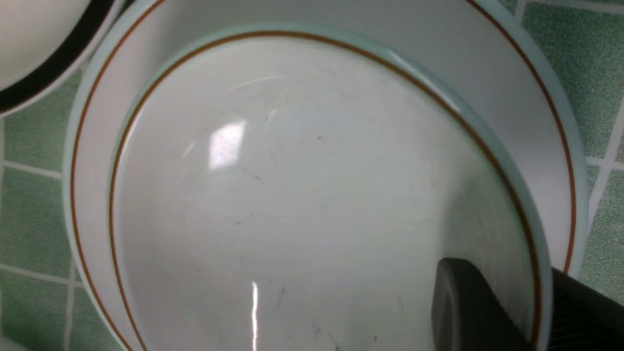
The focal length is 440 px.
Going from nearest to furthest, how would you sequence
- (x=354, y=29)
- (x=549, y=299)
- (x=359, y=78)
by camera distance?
(x=549, y=299), (x=359, y=78), (x=354, y=29)

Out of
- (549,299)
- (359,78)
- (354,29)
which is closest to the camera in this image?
(549,299)

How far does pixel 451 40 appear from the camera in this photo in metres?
0.139

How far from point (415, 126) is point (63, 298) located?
175 mm

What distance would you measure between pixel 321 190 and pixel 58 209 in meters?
0.121

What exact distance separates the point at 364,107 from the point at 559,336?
2.90 inches

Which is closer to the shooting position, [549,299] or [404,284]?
[549,299]

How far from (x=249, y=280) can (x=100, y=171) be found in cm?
6.7

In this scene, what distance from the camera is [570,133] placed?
0.144 metres

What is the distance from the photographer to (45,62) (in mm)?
157

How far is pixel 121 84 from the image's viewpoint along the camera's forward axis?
6.03 inches

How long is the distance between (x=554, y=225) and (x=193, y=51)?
12.3cm

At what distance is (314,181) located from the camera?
0.147 m

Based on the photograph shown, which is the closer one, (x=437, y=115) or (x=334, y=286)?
(x=437, y=115)

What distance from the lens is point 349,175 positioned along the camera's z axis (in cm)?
14.3

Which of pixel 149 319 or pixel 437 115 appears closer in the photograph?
pixel 437 115

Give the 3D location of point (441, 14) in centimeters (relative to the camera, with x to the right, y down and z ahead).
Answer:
(4.0, -5.3, 13.9)

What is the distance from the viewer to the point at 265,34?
0.122 m

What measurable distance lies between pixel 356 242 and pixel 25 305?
16.2 cm

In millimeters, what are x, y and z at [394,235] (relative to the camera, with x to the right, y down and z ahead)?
(27, 18, 145)

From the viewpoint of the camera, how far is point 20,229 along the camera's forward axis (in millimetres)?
197

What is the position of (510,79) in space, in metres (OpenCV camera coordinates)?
(0.059, -0.031, 0.133)

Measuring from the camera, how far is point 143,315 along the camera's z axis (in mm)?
159
